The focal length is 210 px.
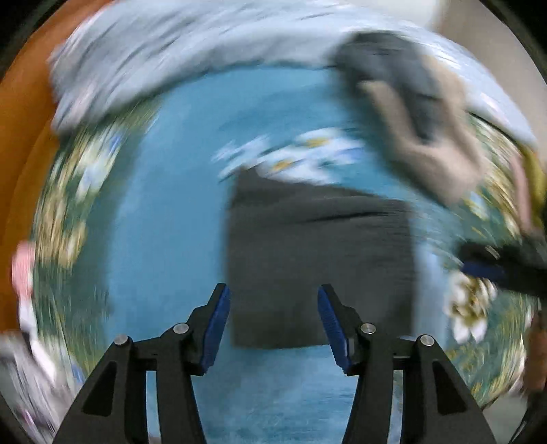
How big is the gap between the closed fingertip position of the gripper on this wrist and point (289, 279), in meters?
0.14

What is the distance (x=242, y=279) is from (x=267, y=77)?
0.44 meters

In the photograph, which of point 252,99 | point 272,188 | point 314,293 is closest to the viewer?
point 314,293

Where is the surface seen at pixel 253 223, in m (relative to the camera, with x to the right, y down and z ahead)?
(-0.026, -0.014, 0.286)

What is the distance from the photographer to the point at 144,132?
36.8 cm

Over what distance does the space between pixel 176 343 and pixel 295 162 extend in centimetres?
30.5

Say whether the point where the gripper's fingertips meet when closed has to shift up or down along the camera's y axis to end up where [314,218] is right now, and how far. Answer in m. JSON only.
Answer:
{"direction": "up", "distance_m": 0.056}

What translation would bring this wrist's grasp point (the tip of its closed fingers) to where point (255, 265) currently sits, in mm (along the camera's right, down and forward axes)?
(-21, 6, 138)

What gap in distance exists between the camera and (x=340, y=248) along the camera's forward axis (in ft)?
0.88

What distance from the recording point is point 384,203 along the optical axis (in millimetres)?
282

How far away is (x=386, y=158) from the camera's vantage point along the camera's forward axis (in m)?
0.31

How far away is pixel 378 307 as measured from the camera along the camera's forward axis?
0.24m

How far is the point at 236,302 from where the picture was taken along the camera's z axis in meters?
0.26

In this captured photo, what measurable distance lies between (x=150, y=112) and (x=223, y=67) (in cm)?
21.3

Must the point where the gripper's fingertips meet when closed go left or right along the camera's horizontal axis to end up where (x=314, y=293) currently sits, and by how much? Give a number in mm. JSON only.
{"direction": "right", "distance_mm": 54}

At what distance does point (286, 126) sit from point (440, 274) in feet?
1.18

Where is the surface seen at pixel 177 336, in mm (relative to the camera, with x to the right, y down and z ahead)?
(-37, 40, 68)

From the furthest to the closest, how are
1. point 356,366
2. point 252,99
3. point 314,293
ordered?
point 252,99 → point 314,293 → point 356,366

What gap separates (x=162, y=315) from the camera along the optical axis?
26.1 cm

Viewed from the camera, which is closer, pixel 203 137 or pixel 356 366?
pixel 356 366

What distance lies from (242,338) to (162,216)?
0.23m

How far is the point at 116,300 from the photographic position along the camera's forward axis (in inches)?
10.53

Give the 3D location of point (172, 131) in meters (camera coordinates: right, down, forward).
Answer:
(-0.204, -0.210, 0.358)

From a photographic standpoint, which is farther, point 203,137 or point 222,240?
point 203,137

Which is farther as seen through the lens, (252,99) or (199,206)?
(252,99)

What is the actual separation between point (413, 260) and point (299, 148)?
252mm

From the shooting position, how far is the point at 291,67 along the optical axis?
15.41 inches
